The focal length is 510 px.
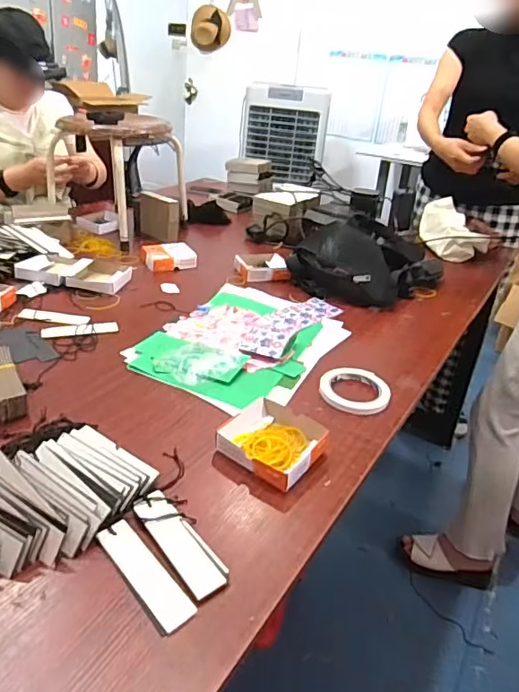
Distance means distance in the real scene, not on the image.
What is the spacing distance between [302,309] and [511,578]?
1021 millimetres

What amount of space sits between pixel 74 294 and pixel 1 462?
1.714ft

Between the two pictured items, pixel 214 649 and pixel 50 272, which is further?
pixel 50 272

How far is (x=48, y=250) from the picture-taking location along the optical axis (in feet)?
3.760

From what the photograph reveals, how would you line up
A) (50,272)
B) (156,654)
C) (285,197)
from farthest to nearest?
1. (285,197)
2. (50,272)
3. (156,654)

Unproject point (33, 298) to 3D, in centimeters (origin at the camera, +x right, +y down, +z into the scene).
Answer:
(-44.2, -9.5, 98.2)

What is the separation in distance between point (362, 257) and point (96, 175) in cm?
101.5

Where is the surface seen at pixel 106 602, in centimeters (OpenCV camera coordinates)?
(-13.9, 22.8, 48.7)

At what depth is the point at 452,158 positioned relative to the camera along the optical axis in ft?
4.119

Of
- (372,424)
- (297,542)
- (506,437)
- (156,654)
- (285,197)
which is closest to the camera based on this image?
(156,654)

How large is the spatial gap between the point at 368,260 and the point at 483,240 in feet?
1.709

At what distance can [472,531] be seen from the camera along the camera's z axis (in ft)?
4.514

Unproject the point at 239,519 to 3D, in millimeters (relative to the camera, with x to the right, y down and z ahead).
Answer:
(-22, 183, 576)

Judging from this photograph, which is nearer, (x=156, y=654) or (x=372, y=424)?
(x=156, y=654)

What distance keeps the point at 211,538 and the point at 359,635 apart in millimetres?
900

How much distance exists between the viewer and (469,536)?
4.542ft

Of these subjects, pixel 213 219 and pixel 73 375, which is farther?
pixel 213 219

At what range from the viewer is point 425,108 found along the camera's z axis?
1447 millimetres

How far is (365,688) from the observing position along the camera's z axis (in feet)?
3.887

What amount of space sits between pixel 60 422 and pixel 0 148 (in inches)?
44.80

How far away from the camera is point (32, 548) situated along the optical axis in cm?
50.6

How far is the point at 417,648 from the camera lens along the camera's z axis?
1263 millimetres

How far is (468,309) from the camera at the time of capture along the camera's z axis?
1.125 metres
